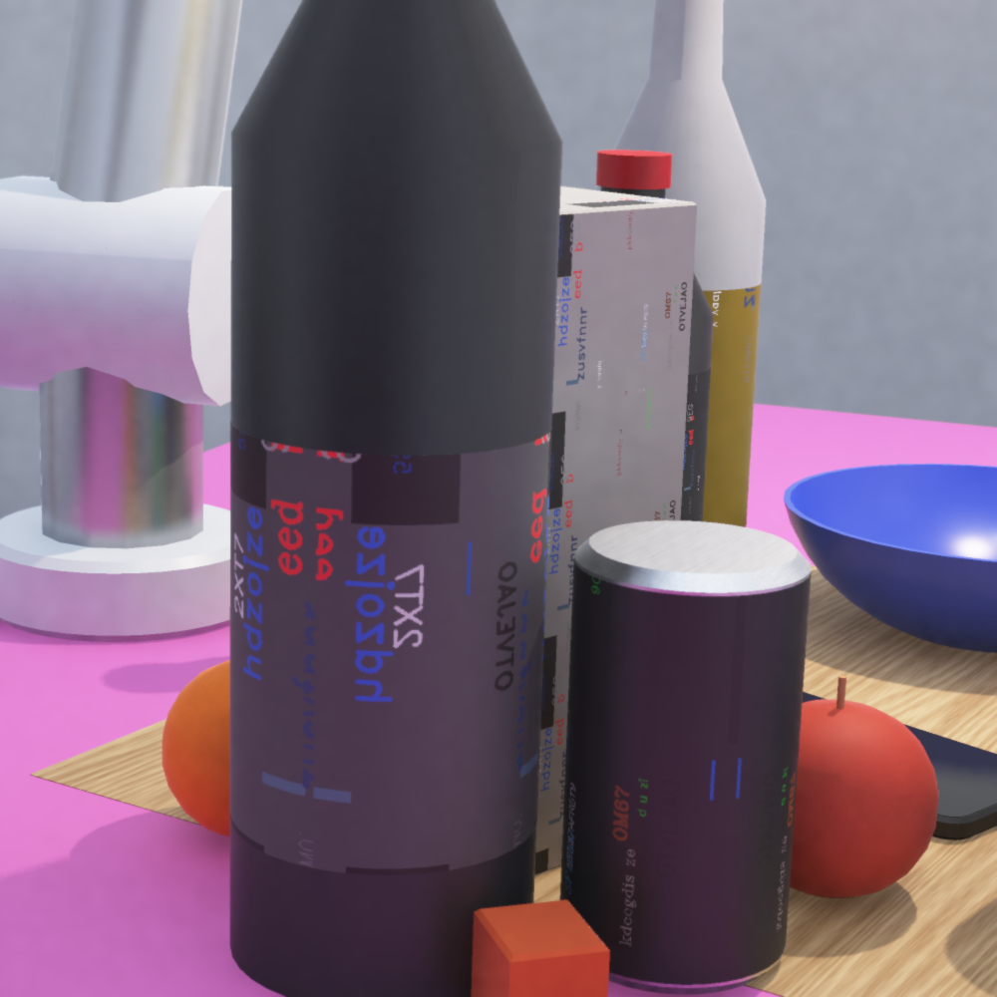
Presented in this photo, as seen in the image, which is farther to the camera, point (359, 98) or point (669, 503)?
point (669, 503)

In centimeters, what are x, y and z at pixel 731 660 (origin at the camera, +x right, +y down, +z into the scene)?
(6.2, 4.3, 56.4)

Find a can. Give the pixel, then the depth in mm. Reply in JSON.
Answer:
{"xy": [684, 749], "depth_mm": 569}

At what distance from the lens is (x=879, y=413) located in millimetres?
3287

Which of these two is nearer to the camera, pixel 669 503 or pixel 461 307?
pixel 461 307

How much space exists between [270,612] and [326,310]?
8.4 cm

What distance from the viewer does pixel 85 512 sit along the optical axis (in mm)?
900

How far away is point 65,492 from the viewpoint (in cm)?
90.2

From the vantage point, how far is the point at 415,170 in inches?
20.55

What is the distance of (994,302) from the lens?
126.93 inches

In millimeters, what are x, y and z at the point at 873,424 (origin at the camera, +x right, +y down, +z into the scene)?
(250, -49, 1404)

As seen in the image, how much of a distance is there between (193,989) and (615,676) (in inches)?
5.75

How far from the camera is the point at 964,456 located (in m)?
1.313

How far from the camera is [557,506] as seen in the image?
640mm

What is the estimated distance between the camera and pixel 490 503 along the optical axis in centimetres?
55.1

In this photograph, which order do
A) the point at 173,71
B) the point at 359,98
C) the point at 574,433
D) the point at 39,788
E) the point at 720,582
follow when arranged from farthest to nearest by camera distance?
1. the point at 173,71
2. the point at 39,788
3. the point at 574,433
4. the point at 720,582
5. the point at 359,98

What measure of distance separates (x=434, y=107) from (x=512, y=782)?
0.605 feet

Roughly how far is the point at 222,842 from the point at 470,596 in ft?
0.581
